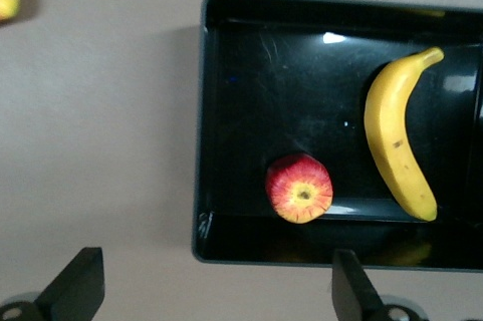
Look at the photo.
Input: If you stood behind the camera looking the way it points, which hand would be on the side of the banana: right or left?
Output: Right.
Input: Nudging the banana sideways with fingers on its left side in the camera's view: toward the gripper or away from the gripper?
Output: Away from the gripper.
